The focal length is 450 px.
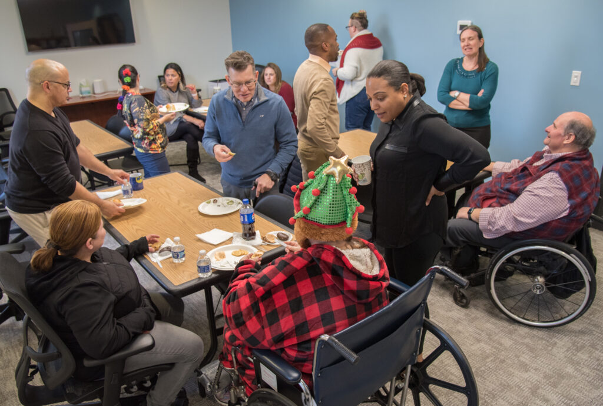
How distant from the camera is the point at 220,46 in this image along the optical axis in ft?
25.2

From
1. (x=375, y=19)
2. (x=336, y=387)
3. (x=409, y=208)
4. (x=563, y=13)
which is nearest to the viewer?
(x=336, y=387)

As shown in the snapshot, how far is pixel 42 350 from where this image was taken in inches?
65.9

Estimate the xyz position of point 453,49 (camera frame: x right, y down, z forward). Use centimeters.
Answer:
(153, -155, 454)

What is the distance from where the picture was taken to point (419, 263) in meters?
2.20

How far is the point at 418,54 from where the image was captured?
192 inches

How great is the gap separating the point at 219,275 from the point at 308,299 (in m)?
0.62

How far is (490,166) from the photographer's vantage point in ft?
10.0

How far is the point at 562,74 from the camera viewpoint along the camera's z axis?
12.5 ft

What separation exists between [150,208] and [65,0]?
510 cm

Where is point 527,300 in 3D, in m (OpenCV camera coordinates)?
(1.44, 0.62, 2.86)

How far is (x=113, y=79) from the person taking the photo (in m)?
6.82

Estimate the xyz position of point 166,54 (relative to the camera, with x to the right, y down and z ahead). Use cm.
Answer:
(-215, -236, 715)

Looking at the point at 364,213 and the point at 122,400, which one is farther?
the point at 364,213

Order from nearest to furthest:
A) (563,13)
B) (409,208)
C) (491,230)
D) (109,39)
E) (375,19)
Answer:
1. (409,208)
2. (491,230)
3. (563,13)
4. (375,19)
5. (109,39)

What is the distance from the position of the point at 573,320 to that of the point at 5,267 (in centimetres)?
284

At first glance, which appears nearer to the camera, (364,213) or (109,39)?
(364,213)

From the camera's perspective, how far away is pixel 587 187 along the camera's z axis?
239 centimetres

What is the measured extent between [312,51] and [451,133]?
1.42 metres

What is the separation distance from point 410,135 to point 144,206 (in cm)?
158

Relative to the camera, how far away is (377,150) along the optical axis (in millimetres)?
2125

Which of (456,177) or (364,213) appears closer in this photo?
(456,177)

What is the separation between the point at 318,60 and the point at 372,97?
1.09m
